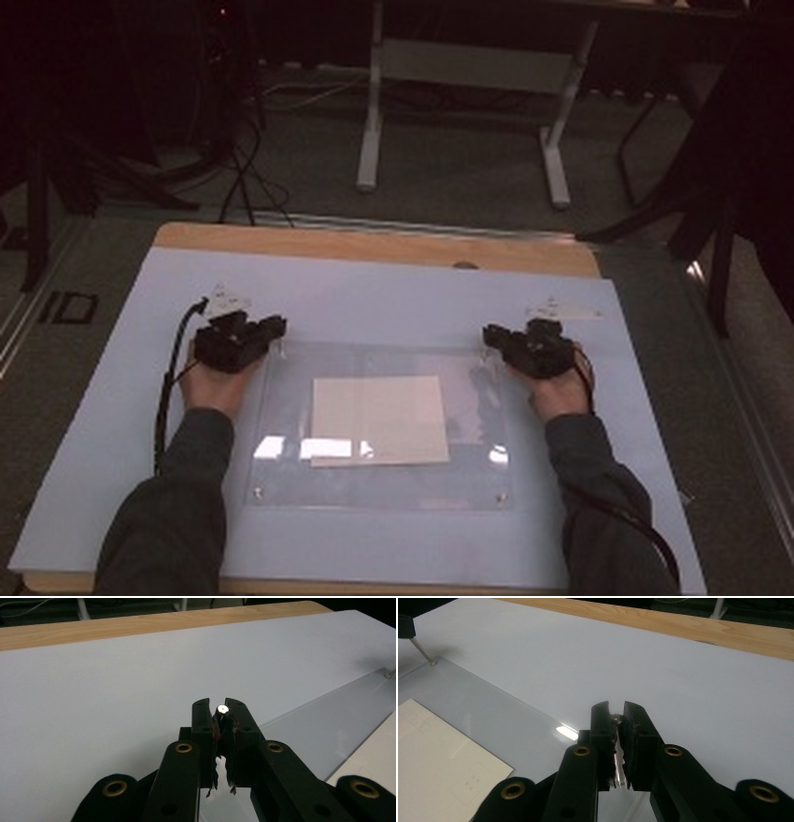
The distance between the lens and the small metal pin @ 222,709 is 9.3 cm.
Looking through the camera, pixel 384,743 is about 19.2 cm away.
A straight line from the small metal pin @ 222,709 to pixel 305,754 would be 11.5 cm long.
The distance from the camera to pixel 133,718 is 16.7 cm.
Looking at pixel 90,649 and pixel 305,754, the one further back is pixel 90,649.
